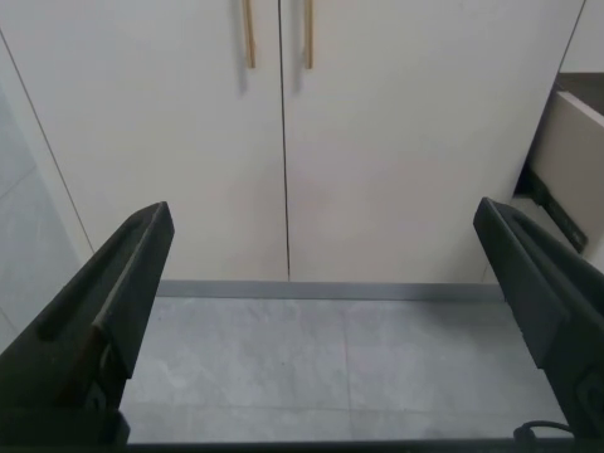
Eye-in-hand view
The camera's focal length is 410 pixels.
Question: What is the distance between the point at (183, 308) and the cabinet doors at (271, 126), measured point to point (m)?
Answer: 0.555 m

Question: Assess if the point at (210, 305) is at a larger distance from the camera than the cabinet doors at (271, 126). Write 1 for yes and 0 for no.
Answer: 1

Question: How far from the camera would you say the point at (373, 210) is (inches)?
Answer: 30.9 in

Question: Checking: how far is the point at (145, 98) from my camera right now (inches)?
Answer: 25.7 in

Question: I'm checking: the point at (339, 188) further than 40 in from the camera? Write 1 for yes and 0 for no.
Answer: 0

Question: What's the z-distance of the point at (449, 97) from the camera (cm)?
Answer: 64.3 cm

